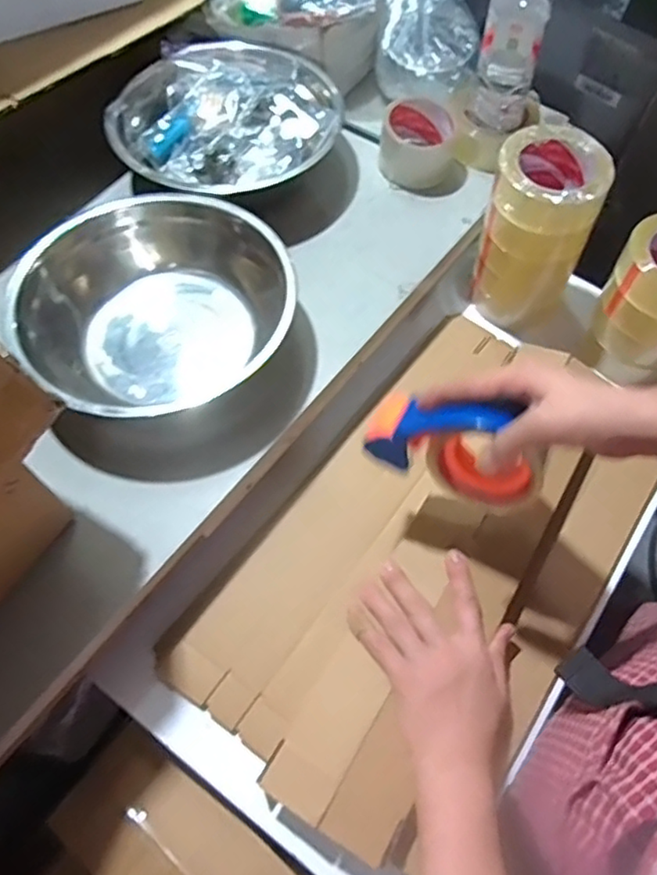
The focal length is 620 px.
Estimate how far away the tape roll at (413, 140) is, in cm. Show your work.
Endpoints: (417, 98), (417, 192)
True size ≈ 11.1 cm
Size in the image = 192 − 98 = 94 px
Depth = focal length × true size / size in the image = 620 × 11.1 / 94 = 73.2 cm
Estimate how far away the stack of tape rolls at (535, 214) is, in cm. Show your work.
Endpoints: (573, 126), (491, 322)
True size ≈ 23.5 cm
Size in the image = √((573 − 491)² + (322 − 126)²) = 212 px
Depth = focal length × true size / size in the image = 620 × 23.5 / 212 = 68.7 cm
